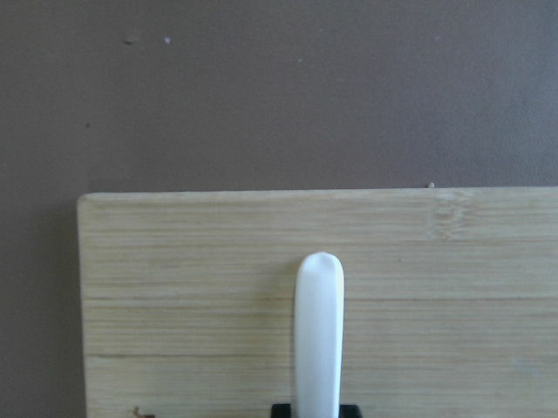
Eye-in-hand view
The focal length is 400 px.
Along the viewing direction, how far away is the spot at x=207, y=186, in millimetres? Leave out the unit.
172
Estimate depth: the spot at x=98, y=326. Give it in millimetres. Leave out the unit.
160
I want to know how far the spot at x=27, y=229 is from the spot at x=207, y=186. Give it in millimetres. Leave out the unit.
82
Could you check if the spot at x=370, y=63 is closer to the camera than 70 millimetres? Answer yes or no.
no
